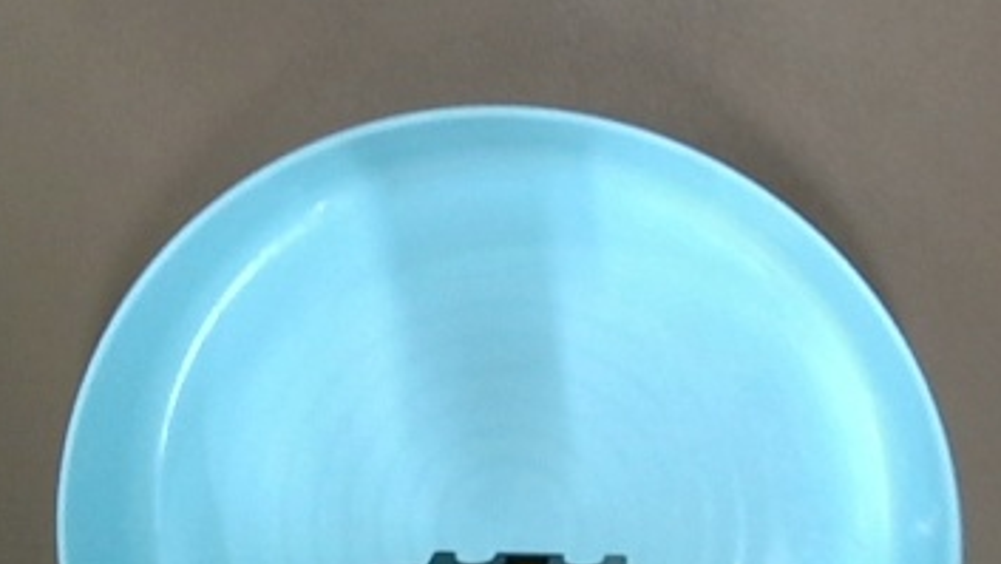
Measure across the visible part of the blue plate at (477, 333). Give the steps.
Real size ~ 17.8 cm
Opposite edges: (72, 428), (943, 431)
Size in pixels = sqrt((943 - 72)**2 + (431 - 428)**2) = 871 px
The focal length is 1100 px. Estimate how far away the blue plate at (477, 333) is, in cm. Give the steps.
Depth = focal length * real size / size in pixels = 1100 * 17.8 / 871 = 22.5 cm
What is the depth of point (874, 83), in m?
0.228
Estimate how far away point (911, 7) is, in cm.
22.6
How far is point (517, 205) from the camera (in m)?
0.228
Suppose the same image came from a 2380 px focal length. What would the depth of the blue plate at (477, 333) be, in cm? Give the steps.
Depth = focal length * real size / size in pixels = 2380 * 17.8 / 871 = 48.6 cm
